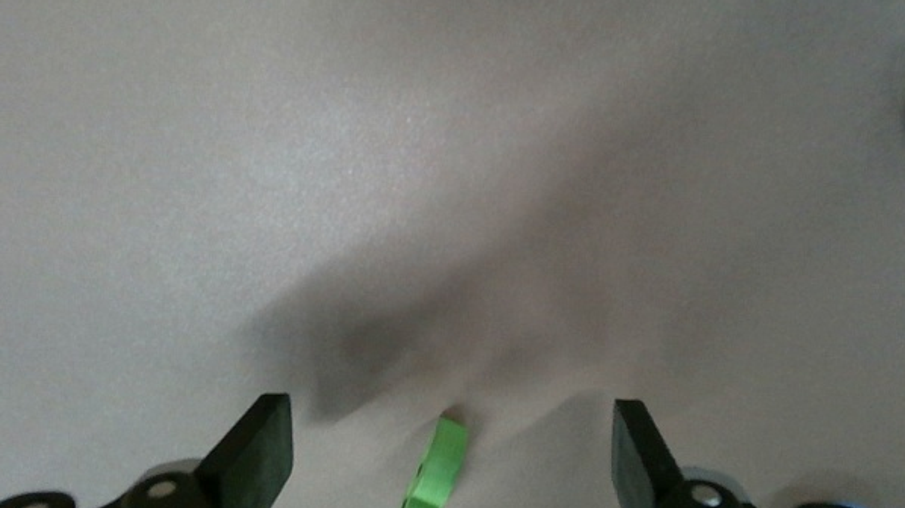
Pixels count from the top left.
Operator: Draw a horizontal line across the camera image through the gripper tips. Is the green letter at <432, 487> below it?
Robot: Yes
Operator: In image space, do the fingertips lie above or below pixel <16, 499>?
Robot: Above
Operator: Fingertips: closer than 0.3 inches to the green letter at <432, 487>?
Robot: No
